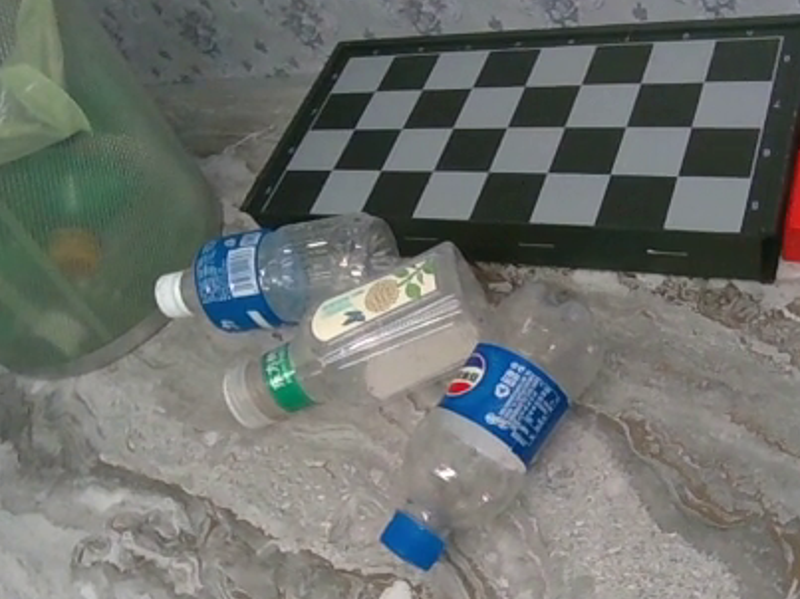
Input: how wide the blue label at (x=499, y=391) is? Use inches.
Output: 2.1 inches
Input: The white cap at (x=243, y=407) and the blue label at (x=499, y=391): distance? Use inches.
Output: 6.8 inches
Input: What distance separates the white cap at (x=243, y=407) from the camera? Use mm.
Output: 461 millimetres
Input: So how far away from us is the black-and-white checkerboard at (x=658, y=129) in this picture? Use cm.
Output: 46.5 centimetres
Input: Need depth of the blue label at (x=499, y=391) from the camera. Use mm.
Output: 381 millimetres
